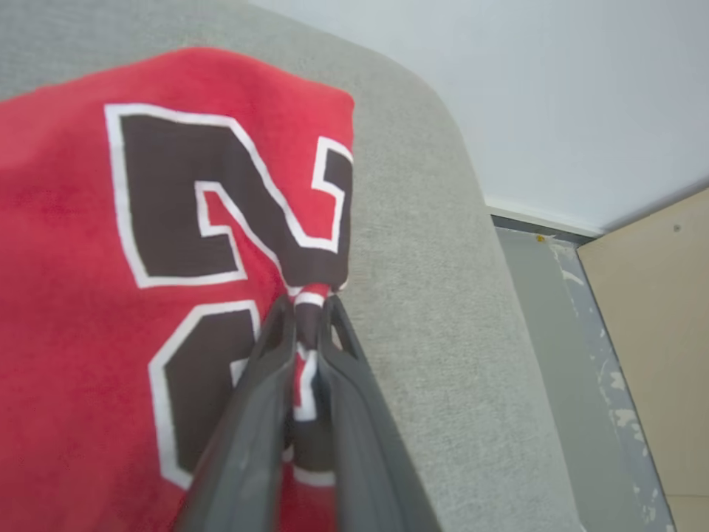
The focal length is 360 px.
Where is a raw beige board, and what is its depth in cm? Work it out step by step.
Position in the image: (688, 270)
Edges: (685, 199), (685, 494)
Apparent size = 494 - 199 = 295 px
True size: about 61.9 cm
Depth = focal length * true size / apparent size = 360 * 61.9 / 295 = 75.5 cm
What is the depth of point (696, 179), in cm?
71.3
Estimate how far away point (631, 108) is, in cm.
53.4
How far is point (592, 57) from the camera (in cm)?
45.3
